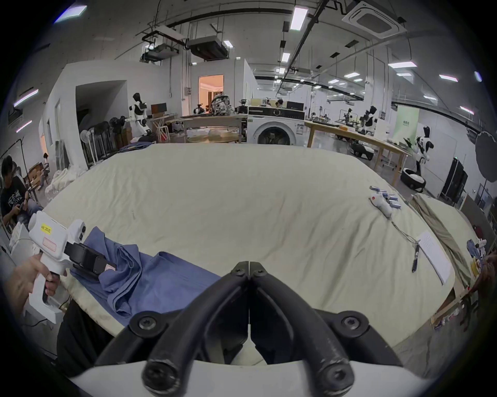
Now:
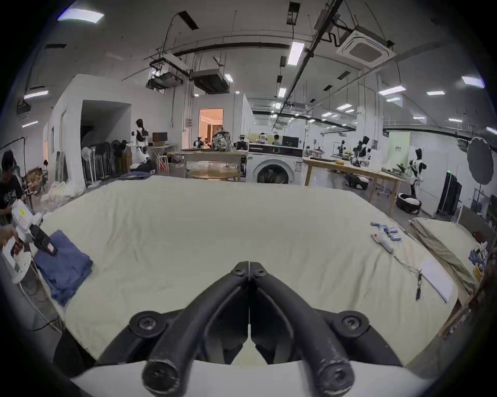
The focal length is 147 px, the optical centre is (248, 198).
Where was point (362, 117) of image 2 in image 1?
[370, 88]
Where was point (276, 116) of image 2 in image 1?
[280, 82]
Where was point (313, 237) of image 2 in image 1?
[307, 193]
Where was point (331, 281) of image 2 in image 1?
[322, 236]
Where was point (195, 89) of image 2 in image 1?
[192, 58]
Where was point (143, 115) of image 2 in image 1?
[140, 89]
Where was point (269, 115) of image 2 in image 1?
[272, 81]
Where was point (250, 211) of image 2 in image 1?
[246, 168]
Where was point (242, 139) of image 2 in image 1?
[243, 103]
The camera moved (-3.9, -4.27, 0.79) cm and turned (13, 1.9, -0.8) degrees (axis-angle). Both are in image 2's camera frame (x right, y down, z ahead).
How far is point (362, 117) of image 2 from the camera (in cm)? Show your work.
Same point in image 1: (370, 88)
Lens distortion: too large to triangulate
Estimated depth ~ 450.7 cm
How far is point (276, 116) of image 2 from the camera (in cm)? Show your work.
Same point in image 1: (280, 82)
Lens distortion: too large to triangulate
Estimated depth ~ 736.0 cm
